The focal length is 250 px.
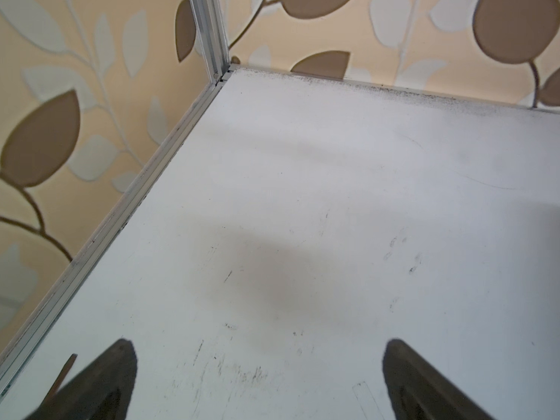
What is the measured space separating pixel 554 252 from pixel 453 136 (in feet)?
0.521

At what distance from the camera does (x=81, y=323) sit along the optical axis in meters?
0.232

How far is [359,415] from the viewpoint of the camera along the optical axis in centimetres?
19.9

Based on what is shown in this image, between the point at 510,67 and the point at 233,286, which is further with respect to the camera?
the point at 510,67

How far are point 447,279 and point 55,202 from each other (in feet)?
1.393

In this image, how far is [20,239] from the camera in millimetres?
248

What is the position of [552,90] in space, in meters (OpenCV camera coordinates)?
(0.372, -0.154, 0.379)

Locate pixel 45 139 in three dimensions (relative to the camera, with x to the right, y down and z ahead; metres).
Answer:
(-0.249, -0.069, 0.248)

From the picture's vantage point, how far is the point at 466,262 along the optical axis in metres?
0.261

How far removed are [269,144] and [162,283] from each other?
214mm

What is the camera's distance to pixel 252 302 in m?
0.243

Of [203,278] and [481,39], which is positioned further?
[481,39]

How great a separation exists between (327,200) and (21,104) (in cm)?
32.2

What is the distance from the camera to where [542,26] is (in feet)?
1.093

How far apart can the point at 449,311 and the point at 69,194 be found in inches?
16.62

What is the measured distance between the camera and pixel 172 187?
12.47 inches

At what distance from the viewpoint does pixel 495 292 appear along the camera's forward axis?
0.246 meters

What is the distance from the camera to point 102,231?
33.2cm

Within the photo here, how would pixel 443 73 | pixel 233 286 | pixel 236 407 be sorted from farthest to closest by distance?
pixel 443 73, pixel 233 286, pixel 236 407

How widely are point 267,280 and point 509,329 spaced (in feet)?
0.691

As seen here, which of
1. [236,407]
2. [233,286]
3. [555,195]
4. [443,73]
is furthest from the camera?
[443,73]

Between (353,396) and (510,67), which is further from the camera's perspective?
(510,67)

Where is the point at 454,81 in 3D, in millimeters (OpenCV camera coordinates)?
(262, -183, 407)
